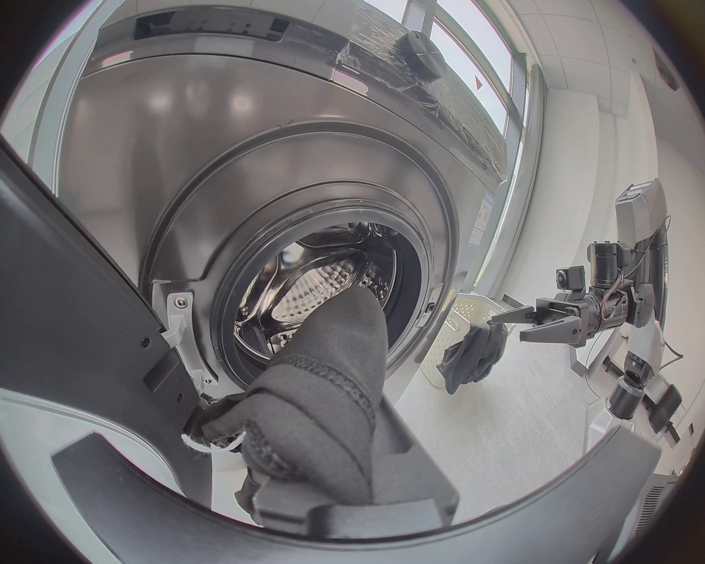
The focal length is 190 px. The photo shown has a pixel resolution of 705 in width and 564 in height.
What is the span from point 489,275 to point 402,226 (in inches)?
82.74

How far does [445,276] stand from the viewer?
335 mm

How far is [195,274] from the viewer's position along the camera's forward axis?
130 millimetres

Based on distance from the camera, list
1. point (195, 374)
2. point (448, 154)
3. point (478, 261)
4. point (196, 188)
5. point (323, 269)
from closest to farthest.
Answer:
point (196, 188) < point (195, 374) < point (448, 154) < point (323, 269) < point (478, 261)

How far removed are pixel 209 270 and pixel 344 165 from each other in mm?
148

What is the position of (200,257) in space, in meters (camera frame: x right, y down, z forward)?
(-0.121, -0.019, 0.127)

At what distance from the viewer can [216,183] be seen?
0.109 meters

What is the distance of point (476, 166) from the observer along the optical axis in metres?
0.229

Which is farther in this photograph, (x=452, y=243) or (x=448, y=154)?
(x=452, y=243)

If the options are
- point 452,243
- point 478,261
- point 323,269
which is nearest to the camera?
point 452,243

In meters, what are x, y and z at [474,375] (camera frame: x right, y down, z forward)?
(0.454, 0.349, 0.593)

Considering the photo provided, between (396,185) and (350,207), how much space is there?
0.063 m

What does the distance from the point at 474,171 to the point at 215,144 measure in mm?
320

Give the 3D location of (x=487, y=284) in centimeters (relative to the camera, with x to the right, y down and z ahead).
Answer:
(146.5, 2.8, 181.4)

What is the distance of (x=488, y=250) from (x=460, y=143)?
1.982 meters

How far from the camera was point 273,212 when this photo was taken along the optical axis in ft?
0.473

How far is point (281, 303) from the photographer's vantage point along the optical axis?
517 millimetres

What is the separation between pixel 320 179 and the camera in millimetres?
150

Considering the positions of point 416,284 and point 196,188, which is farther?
point 416,284

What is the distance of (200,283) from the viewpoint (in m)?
0.135

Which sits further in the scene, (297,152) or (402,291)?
(402,291)

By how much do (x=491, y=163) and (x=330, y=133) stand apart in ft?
0.912

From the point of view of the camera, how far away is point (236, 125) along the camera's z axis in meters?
0.093
